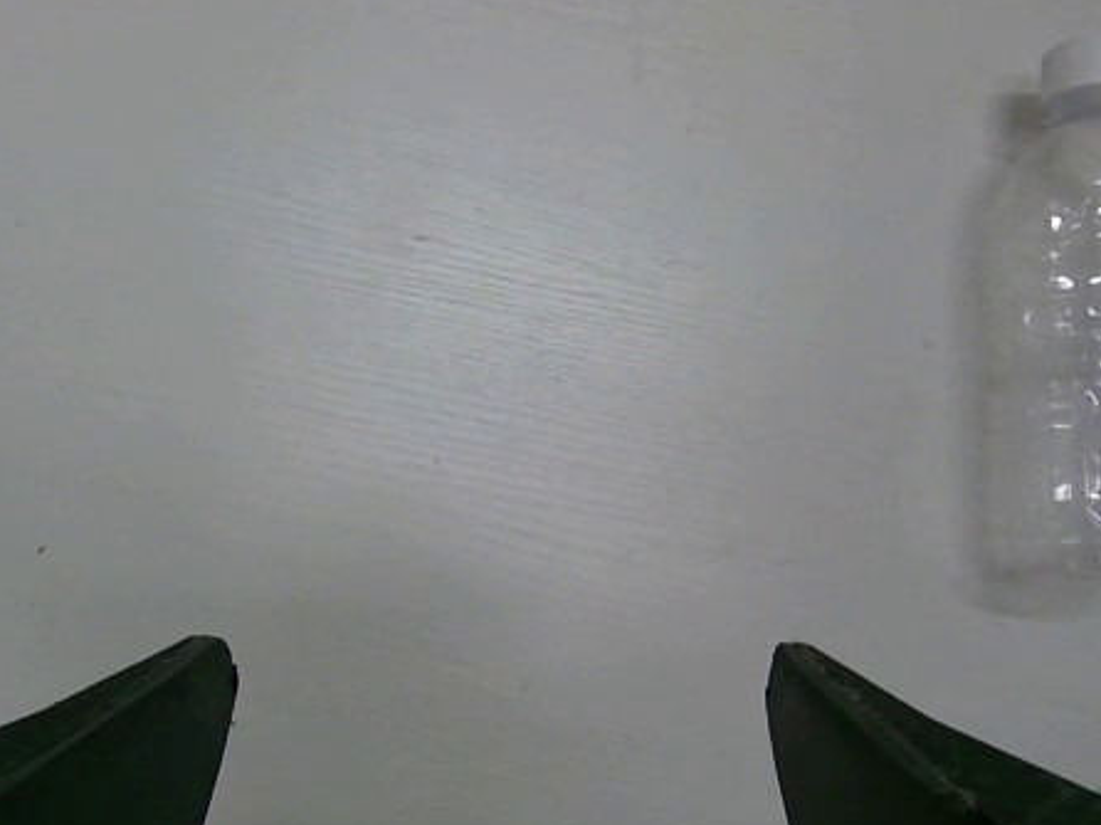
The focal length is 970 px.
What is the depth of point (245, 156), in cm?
36.0
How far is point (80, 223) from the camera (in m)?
0.353
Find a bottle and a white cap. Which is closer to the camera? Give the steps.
Bottle: pixel (1082, 445), depth ≈ 41.0 cm
White cap: pixel (1094, 60), depth ≈ 36.5 cm
Compare the depths: 36.5 < 41.0
Closer: white cap
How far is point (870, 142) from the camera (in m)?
0.393
